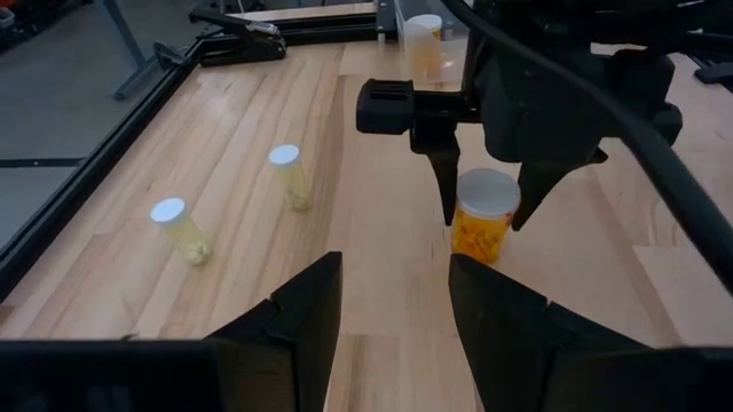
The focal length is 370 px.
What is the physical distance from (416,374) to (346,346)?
52 mm

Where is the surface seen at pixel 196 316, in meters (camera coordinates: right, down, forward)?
(-0.134, 0.083, 0.288)

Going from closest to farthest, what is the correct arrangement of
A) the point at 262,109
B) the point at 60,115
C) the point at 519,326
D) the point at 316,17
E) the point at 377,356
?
the point at 519,326
the point at 377,356
the point at 262,109
the point at 316,17
the point at 60,115

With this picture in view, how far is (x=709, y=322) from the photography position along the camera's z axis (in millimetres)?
249

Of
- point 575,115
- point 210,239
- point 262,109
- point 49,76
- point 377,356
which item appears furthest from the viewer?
point 49,76

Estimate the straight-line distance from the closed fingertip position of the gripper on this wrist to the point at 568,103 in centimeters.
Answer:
10.5

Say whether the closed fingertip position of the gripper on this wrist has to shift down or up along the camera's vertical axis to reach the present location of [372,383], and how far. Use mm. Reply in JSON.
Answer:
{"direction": "down", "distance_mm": 95}

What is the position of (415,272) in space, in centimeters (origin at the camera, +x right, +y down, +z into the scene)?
(3.7, 5.0, 29.8)

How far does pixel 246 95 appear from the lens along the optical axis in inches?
20.70

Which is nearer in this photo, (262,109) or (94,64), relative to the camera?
(262,109)

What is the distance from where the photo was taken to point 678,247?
29.1 cm

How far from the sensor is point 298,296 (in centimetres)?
7.6

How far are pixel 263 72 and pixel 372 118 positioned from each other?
1.387 ft

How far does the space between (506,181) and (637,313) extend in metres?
0.130

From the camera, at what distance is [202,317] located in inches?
11.28

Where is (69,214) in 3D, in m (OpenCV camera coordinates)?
(-0.307, 0.005, 0.377)

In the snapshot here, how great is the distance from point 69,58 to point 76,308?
366.3 centimetres

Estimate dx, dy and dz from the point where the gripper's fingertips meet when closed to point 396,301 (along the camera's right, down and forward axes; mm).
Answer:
(11, 50, 172)

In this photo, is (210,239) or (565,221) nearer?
(565,221)

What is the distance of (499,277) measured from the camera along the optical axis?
0.288 feet

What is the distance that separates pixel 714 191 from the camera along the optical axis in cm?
32.7

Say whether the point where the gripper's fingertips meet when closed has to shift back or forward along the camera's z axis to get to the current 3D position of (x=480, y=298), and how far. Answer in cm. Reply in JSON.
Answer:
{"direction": "back", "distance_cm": 2.6}

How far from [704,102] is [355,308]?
46.1cm

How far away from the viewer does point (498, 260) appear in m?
0.299

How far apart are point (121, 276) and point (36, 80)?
345.6 centimetres

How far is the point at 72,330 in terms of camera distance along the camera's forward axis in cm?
28.9

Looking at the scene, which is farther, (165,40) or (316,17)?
(165,40)
